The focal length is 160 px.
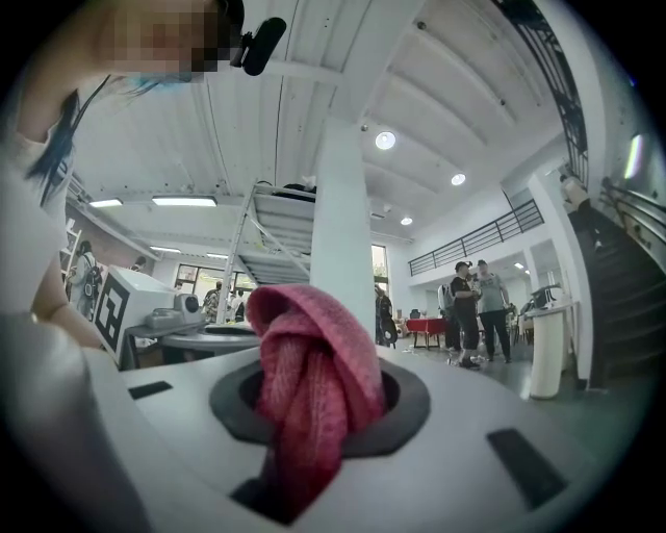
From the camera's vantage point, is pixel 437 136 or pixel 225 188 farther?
pixel 437 136

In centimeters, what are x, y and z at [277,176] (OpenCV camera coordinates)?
(-70.6, -124.7, 195.6)

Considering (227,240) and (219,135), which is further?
(227,240)

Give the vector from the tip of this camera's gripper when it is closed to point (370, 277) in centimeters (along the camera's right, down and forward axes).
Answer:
(19.2, -0.4, 56.0)

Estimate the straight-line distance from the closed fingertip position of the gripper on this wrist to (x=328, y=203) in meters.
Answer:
0.708

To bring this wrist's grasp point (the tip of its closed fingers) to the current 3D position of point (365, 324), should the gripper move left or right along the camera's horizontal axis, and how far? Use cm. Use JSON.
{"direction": "right", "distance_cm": 15.9}

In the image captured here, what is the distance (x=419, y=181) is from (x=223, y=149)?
6.617 metres

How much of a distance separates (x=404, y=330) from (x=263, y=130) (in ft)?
20.863

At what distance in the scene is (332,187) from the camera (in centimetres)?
75.2

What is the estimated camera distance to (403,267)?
7346mm

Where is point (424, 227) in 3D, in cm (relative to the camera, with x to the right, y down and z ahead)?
(463.3, -187.5, 680.8)

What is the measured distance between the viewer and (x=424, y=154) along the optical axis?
423.6cm

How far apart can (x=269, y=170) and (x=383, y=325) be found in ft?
9.504

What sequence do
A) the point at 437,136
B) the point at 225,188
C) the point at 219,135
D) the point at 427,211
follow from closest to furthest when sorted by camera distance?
1. the point at 219,135
2. the point at 225,188
3. the point at 437,136
4. the point at 427,211

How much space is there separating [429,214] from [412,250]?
75.45 inches

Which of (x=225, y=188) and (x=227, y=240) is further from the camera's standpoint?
(x=227, y=240)

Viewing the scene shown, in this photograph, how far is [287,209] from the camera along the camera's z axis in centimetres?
113.6

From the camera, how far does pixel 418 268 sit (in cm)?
680.1

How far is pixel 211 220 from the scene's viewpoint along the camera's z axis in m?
3.123

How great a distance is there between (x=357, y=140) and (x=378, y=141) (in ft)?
10.637

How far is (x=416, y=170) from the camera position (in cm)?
489.4

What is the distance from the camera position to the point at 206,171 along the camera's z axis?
1.707 metres

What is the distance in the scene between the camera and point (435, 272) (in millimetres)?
5857

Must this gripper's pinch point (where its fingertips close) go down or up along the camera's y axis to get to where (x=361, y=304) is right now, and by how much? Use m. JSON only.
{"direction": "down", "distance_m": 0.104}

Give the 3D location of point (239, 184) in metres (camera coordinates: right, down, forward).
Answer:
(-1.337, -1.234, 2.045)

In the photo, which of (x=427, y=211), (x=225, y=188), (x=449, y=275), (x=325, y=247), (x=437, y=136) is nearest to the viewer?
(x=325, y=247)

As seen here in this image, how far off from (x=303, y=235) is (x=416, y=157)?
561.3cm
